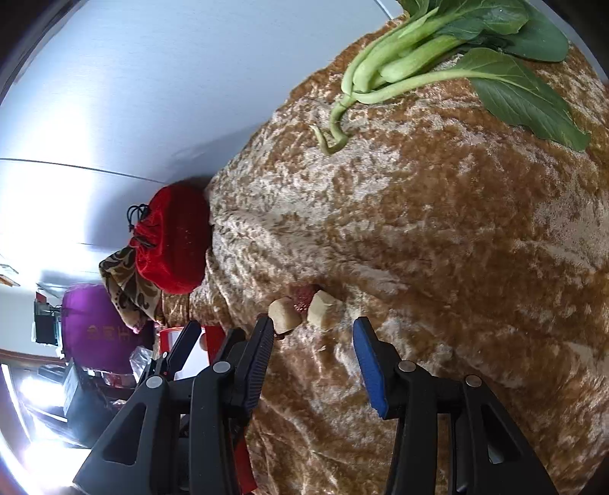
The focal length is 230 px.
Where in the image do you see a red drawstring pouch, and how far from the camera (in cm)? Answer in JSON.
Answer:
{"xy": [171, 239], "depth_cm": 26.8}

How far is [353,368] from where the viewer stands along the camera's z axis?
0.15 meters

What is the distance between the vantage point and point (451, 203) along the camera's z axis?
4.33 inches

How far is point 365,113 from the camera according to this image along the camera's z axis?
155 millimetres

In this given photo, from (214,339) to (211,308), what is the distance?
49 millimetres

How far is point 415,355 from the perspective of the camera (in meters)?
0.12

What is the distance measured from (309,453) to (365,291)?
0.18 m

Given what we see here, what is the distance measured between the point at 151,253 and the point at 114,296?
24.6 centimetres

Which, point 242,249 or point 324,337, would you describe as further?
point 242,249

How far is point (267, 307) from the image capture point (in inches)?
8.58

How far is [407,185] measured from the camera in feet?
0.42

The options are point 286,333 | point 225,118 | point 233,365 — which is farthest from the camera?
point 225,118

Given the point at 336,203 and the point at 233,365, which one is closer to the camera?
the point at 233,365

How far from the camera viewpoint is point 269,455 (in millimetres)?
191

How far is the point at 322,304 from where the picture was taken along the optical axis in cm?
15.5

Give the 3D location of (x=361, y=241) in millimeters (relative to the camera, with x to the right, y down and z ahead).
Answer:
(33, -13, 150)

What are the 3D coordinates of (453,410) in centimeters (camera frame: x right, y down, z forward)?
(4.5, 4.7, 5.2)

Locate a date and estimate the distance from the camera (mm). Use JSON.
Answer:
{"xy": [302, 296], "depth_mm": 180}

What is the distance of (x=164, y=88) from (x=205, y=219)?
19.1cm
